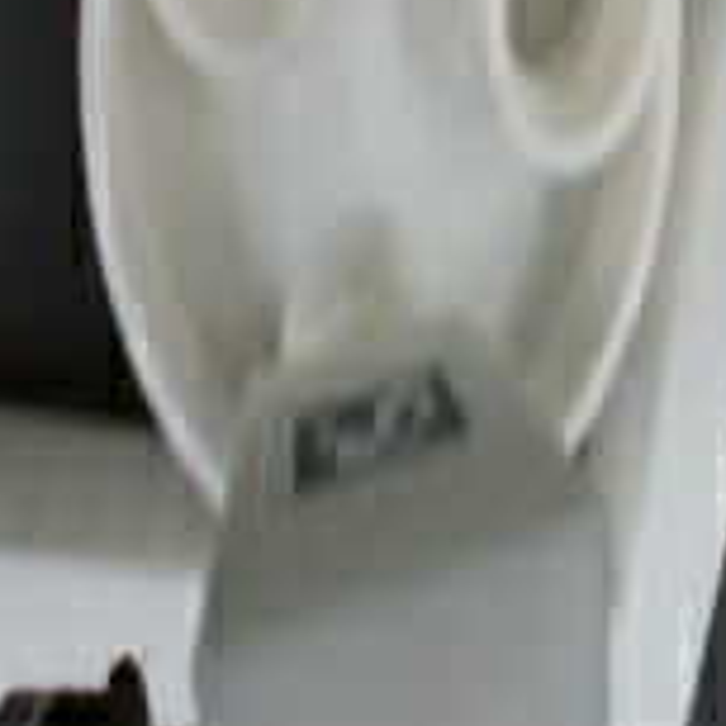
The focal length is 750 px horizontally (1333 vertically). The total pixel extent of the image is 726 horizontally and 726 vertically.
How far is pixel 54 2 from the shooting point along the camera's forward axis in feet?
0.483

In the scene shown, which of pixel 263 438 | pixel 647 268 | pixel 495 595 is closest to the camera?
pixel 495 595

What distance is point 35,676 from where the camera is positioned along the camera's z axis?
147mm

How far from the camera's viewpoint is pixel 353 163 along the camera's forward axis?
5.87 inches

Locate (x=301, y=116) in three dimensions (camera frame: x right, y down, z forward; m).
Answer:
(-0.012, -0.027, 0.146)

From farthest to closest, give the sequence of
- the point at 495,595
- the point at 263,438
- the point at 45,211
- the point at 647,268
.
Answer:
the point at 45,211 → the point at 647,268 → the point at 263,438 → the point at 495,595

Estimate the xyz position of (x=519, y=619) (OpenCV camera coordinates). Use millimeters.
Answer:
(13, 12, 61)

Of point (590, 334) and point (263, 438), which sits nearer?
point (263, 438)

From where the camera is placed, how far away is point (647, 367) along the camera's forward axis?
14.6 cm

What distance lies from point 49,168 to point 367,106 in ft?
0.209

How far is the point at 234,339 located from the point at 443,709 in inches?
3.80

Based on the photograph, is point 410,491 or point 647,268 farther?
point 647,268

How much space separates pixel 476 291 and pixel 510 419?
78 millimetres

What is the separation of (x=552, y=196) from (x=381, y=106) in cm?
3.7

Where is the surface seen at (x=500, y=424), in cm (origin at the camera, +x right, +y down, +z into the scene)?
(1.5, 0.4, 8.0)

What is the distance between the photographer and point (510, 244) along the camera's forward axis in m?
0.154

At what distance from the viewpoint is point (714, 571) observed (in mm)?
153

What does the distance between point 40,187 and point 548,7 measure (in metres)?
0.103

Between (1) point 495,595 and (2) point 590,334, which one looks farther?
(2) point 590,334

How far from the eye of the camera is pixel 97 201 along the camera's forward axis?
0.412ft

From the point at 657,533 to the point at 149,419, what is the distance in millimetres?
109

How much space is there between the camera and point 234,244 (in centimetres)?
15.0

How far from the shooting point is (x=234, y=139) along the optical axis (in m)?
0.146
